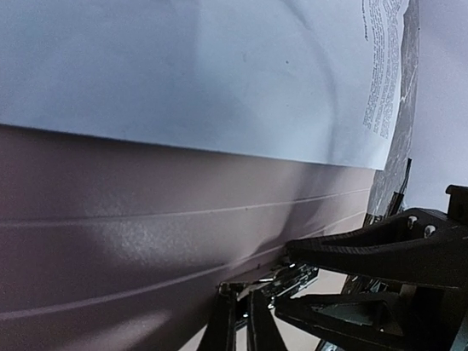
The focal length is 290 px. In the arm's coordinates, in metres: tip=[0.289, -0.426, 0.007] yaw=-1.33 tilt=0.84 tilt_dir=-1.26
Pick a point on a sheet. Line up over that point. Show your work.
Sheet: pixel (257, 48)
Going straight down, the gripper lands at: (230, 295)
Error right in the picture ≈ 0.015 m
Error up in the picture ≈ 0.081 m
Picture right, in the arm's axes = (cos(yaw), sin(yaw)) = (cos(-1.33), sin(-1.33)) = (0.238, -0.971)
Picture up, in the arm's axes = (-sin(yaw), cos(yaw)) = (0.971, 0.238)
Move = error right × picture right + error up × picture up = 0.015 × (0.238, -0.971) + 0.081 × (0.971, 0.238) = (0.082, 0.005) m
New position = tip + move = (0.289, -0.426) + (0.082, 0.005) = (0.371, -0.421) m
Length of the move = √(0.082² + 0.005²) = 0.082 m
Already lined up (within 0.02 m)? 0.082 ≥ 0.02, so no
